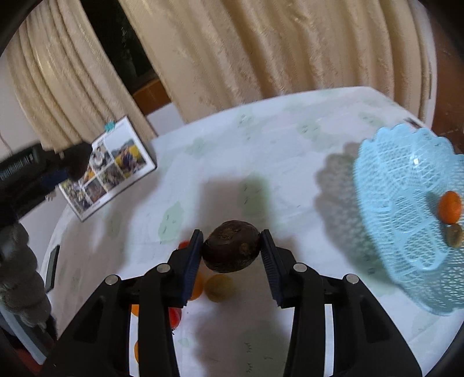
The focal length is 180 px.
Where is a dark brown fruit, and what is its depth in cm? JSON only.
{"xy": [231, 248], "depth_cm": 10.2}
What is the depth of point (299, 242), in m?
0.163
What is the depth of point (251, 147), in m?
0.297
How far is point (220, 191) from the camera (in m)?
0.253
